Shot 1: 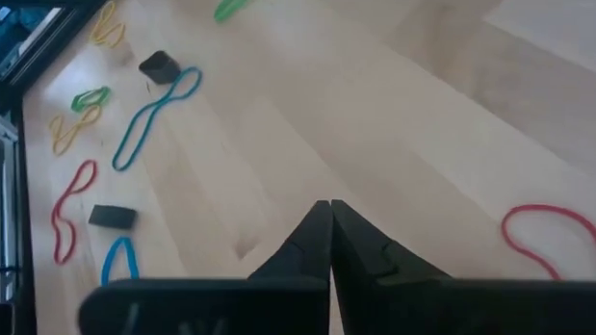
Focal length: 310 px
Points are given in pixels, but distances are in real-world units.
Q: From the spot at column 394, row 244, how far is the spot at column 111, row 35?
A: 0.550 m
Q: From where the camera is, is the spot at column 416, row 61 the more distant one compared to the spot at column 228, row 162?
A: No
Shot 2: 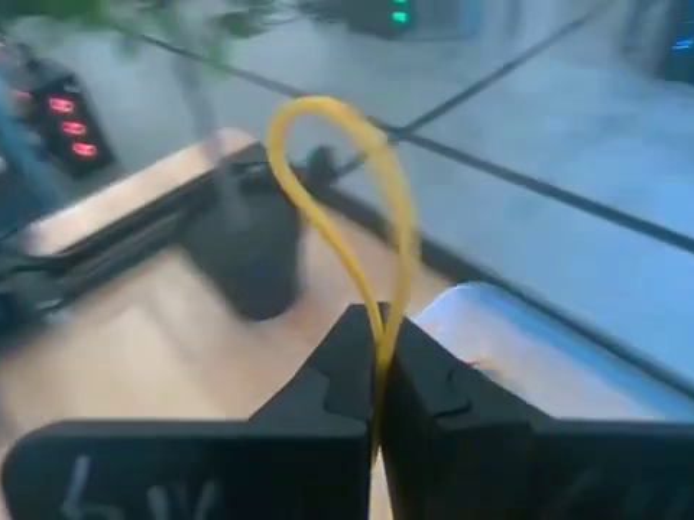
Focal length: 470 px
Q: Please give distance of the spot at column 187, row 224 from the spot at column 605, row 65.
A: 2.776 m
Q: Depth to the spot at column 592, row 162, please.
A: 2.041 m
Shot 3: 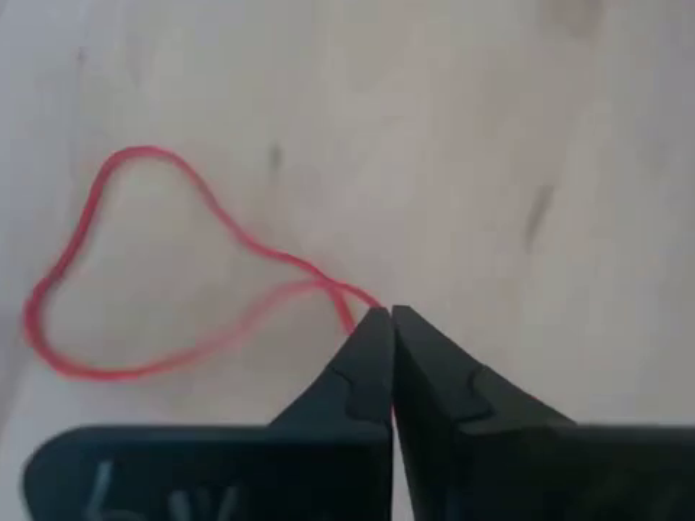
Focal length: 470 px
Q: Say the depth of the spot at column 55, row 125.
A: 0.139 m
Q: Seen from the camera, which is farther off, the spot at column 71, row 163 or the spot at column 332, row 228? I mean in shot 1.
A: The spot at column 71, row 163
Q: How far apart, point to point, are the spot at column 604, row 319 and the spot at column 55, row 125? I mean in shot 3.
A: 0.183 m
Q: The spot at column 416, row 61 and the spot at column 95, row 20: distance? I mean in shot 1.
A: 0.550 m
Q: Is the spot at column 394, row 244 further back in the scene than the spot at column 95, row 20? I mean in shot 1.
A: No
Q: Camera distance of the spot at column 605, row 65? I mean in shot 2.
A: 2.532 m
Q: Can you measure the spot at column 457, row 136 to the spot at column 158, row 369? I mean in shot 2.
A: 2.136 m
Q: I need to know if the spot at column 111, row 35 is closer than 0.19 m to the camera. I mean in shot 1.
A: No
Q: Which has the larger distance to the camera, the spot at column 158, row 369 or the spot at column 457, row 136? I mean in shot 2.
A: The spot at column 457, row 136
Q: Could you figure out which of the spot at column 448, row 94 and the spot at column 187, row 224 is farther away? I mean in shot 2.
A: The spot at column 448, row 94
